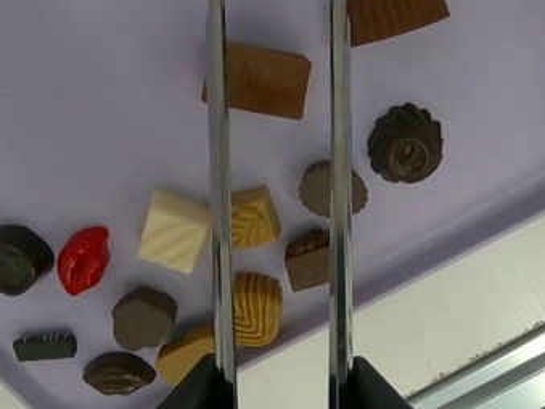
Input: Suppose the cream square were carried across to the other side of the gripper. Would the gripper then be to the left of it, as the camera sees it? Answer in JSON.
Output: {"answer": "yes"}
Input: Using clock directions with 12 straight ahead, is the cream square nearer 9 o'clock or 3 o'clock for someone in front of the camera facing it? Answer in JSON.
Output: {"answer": "3 o'clock"}
